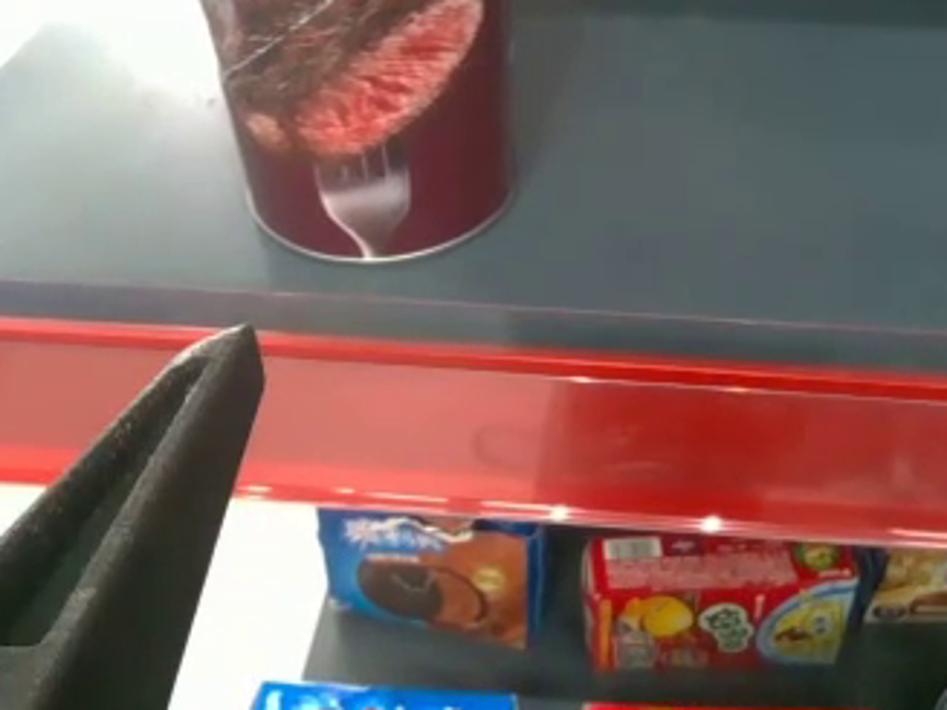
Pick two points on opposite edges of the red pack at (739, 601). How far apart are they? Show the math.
Real size ≈ 16.0 cm
Endpoints: (586, 601), (855, 601)
Apparent size = 855 - 586 = 269 px
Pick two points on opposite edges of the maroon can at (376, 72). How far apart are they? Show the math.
Real size ≈ 6.0 cm
Endpoints: (224, 77), (505, 68)
Apparent size = √((505 - 224)² + (77 - 68)²) = 281 px
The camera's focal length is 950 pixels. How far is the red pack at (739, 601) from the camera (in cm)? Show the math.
Distance = focal length × real size / apparent size = 950 × 16.0 / 269 = 56.5 cm
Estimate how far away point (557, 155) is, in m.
0.25
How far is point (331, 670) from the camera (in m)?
0.61
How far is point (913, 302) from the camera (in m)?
0.21
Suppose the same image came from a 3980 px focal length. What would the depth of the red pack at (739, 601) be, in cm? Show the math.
Distance = focal length × real size / apparent size = 3980 × 16.0 / 269 = 236.7 cm
